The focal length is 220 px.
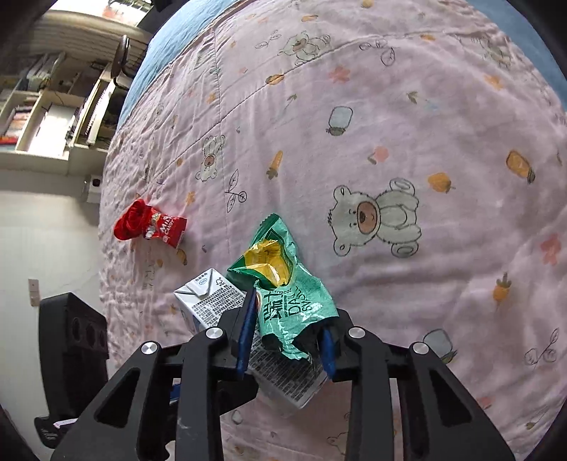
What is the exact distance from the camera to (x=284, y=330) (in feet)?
0.30

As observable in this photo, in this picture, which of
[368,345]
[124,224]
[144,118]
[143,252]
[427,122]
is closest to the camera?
[368,345]

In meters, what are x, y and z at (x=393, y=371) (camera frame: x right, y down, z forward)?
(0.043, 0.051, 0.064)

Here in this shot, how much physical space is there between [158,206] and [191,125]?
12.2 cm

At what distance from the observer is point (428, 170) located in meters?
0.10

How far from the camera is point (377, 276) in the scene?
117 mm

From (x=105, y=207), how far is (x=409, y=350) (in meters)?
0.73

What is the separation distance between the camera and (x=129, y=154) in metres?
0.39

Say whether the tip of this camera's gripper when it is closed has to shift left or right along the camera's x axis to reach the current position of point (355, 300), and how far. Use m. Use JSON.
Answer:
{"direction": "right", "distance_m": 0.044}

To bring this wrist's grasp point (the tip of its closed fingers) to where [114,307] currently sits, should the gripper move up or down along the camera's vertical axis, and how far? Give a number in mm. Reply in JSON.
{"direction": "down", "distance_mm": 142}

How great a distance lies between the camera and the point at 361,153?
12.5 centimetres

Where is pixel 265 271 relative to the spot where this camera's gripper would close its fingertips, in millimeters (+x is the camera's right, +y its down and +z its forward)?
(-11, -16, 5)

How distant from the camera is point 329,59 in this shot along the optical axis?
13.7 cm

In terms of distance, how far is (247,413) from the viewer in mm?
174

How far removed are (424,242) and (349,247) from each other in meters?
0.05

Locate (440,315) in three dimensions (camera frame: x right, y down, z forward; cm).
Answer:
(8.9, 4.3, 9.3)

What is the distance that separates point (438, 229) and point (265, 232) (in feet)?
0.37

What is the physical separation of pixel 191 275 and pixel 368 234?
0.19 m

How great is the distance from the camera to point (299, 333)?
90mm

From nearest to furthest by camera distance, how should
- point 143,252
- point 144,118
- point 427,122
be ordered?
point 427,122 → point 143,252 → point 144,118

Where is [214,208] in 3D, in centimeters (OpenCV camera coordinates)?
(-6.6, -2.9, 20.6)

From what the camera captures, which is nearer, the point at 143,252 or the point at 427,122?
the point at 427,122

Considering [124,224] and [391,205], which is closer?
[391,205]

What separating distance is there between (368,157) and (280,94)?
105 millimetres

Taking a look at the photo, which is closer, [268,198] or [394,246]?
[394,246]

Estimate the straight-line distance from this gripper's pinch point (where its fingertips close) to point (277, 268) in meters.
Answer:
0.02

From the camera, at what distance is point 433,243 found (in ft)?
0.33
